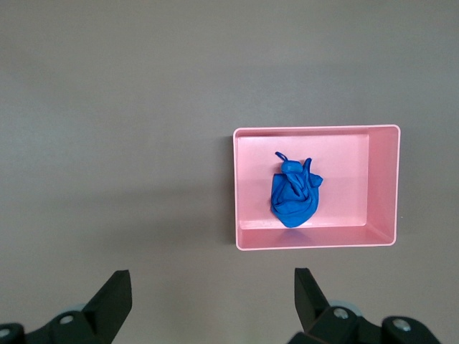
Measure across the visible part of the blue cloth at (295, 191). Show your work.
Actual size: about 15.1 cm
Edges: (292, 227), (299, 162)
Apparent size = sqrt((299 - 292)^2 + (227 - 162)^2) = 65 px
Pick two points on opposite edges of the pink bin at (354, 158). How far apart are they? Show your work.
Actual size: about 33.1 cm
Edges: (235, 189), (397, 185)
Apparent size = sqrt((397 - 235)^2 + (189 - 185)^2) = 162 px
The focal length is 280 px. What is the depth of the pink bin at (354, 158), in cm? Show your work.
Depth = focal length * actual size / apparent size = 280 * 33.1 / 162 = 57.2 cm
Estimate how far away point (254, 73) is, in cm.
60.7
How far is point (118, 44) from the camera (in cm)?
59.9
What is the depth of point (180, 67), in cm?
60.5
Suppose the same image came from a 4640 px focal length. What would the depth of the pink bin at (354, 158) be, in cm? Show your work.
Depth = focal length * actual size / apparent size = 4640 * 33.1 / 162 = 948.0 cm
